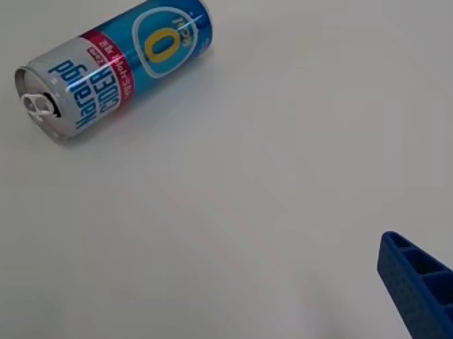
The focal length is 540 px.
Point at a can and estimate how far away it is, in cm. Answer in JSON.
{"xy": [119, 60], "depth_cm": 32.7}
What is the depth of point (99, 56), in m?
0.322
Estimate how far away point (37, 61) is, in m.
0.313
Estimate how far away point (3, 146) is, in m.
0.332
